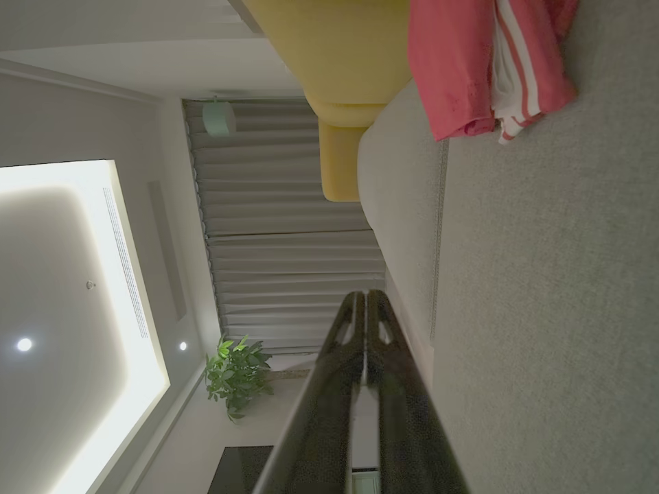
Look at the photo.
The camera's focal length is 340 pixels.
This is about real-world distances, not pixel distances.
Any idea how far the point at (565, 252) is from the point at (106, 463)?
About 3.03 m.
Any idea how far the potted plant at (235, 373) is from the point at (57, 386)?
About 1.43 m.
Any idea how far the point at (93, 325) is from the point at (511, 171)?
About 2.75 m.
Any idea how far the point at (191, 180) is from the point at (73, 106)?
About 1.14 m.
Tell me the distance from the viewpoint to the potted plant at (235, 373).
About 3.21 m.
